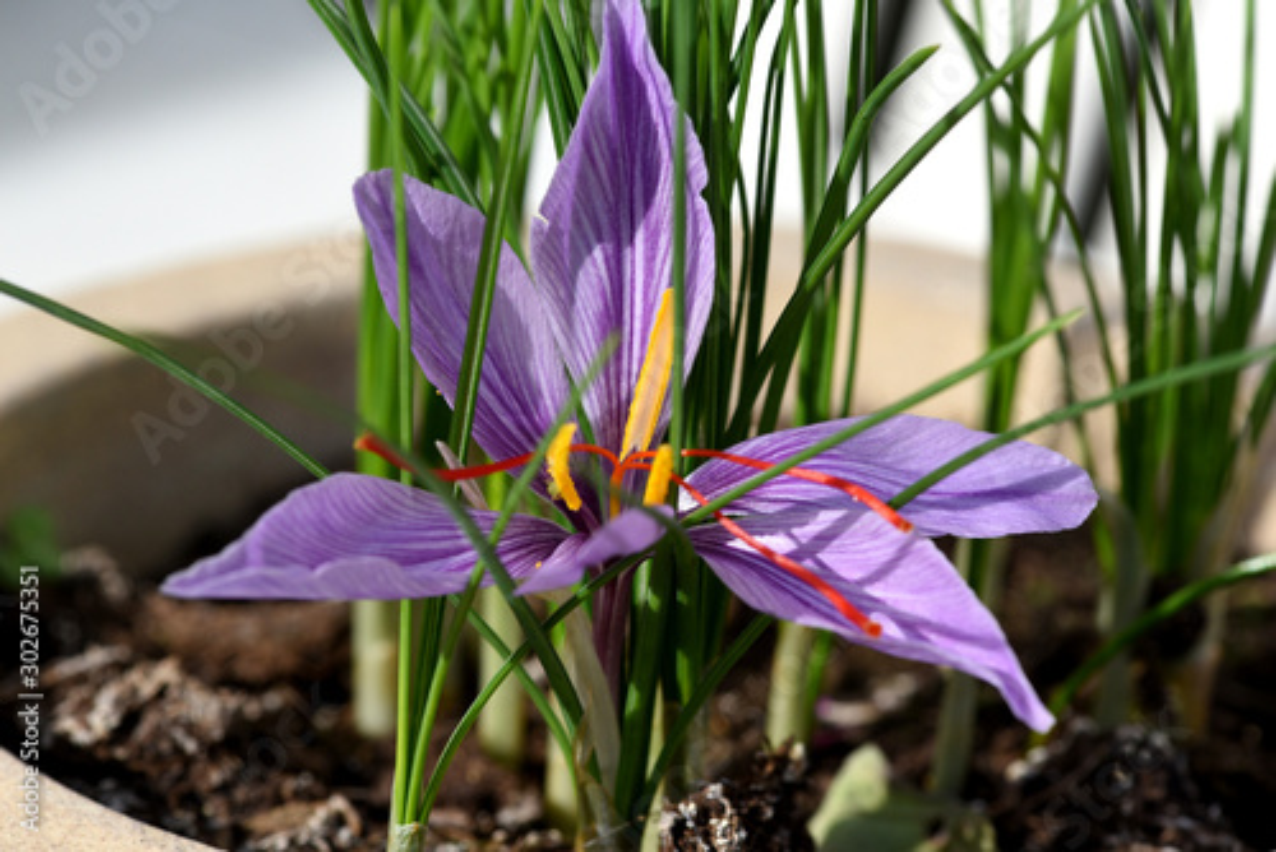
Depth to the orange stigma thread at 807,478, please.
A. 8.2in
B. 14.0in

A. 8.2in

Is the gap between the camera and the yellow stamen at 652,381 smaller than 20in?
A. No
B. Yes

B. Yes

How far does the camera sit from the purple petal at 358,547?
A. 4.7in
B. 7.8in

B. 7.8in

Guess how far the spot at 511,401 is from the lens.
A. 8.7in
B. 12.5in
C. 17.8in

A. 8.7in

